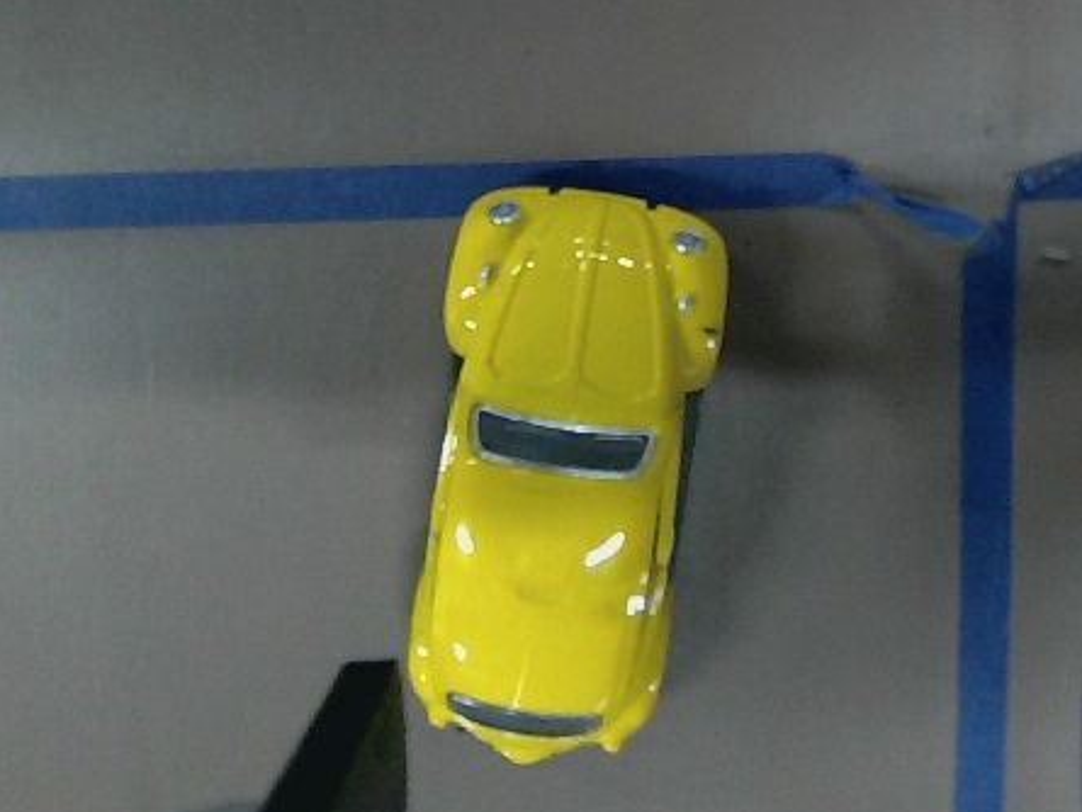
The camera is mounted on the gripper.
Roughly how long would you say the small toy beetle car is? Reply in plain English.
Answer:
I'd say 10.2cm.
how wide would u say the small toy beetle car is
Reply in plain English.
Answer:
Approximately 4.1cm.
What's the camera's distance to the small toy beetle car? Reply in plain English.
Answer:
Roughly 18.3cm from the viewpoint.
